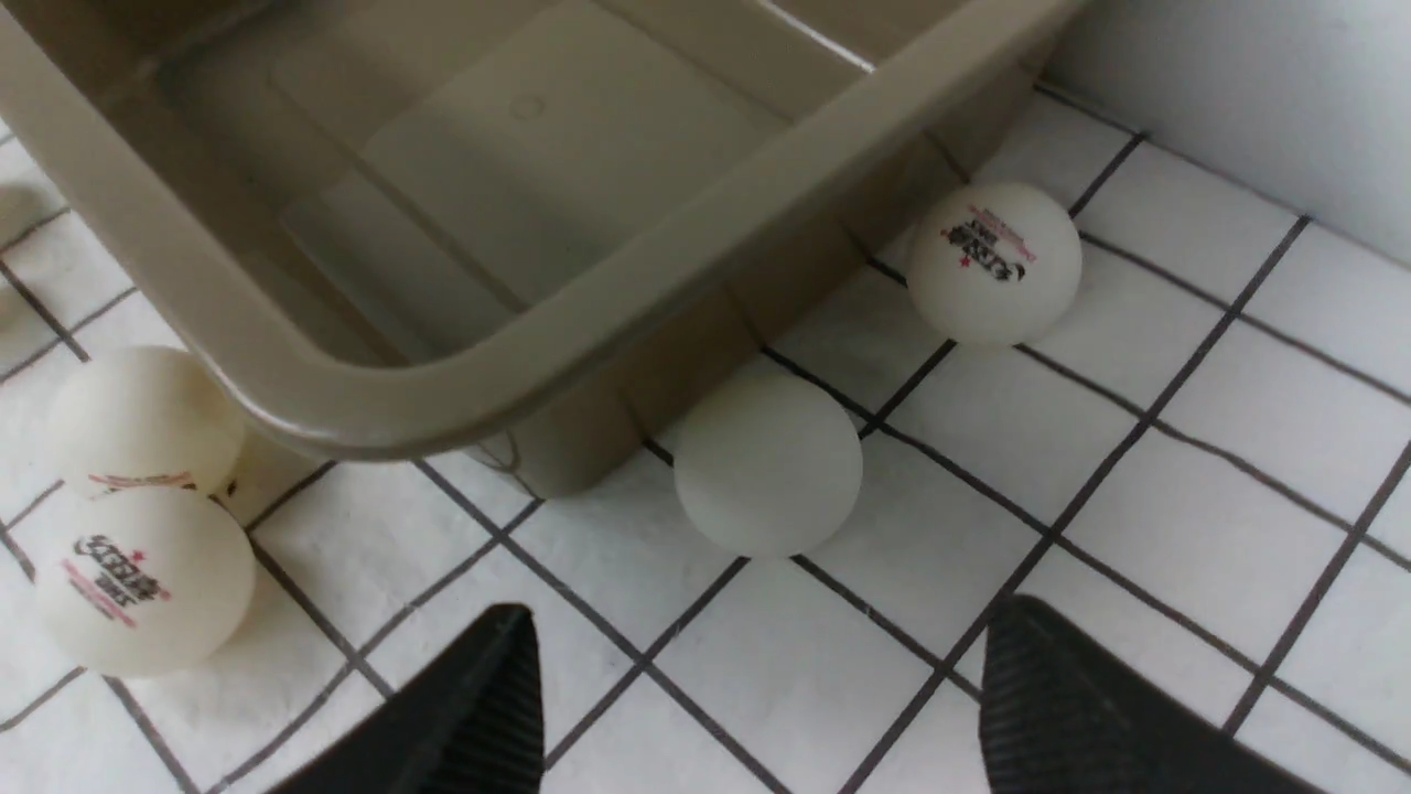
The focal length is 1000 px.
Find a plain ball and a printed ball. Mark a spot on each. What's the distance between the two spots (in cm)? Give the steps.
Plain ball: at (772, 450), depth ≈ 21.8 cm
Printed ball: at (144, 588), depth ≈ 19.6 cm
Difference in the image plane ≈ 12.6 cm
Depth difference = 21.8 − 19.6 = 2.2 cm
Distance = √(difference in the image plane² + depth difference²) = √(12.6² + 2.2²) = 12.8 cm
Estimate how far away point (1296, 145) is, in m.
0.256
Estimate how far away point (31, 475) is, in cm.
25.3
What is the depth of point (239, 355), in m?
0.155
